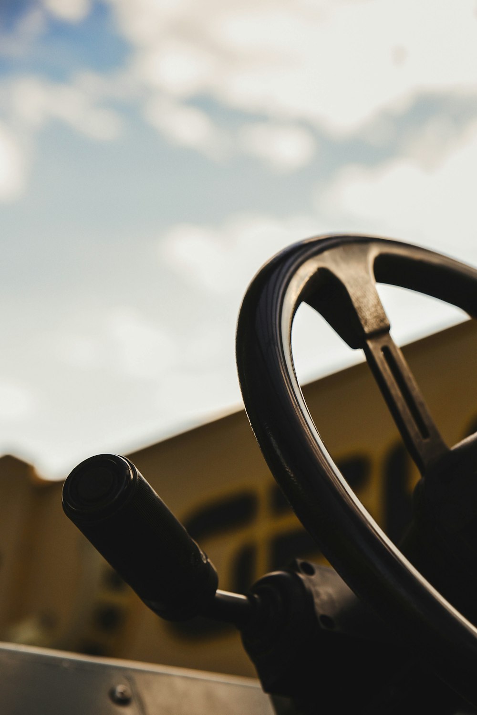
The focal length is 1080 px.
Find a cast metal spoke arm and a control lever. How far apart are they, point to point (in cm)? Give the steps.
Cast metal spoke arm: pixel (381, 349), depth ≈ 58.7 cm
Control lever: pixel (146, 542), depth ≈ 53.2 cm
Offset in the image plane ≈ 15.6 cm
Depth offset = 58.7 − 53.2 = 5.5 cm
Straight-line distance = √(offset in the image plane² + depth offset²) = √(15.6² + 5.5²) = 16.5 cm
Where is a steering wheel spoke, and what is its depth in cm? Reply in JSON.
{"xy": [404, 400], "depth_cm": 57.6}
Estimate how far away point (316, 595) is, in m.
0.593
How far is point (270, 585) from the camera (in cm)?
60.2
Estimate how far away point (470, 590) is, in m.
0.527
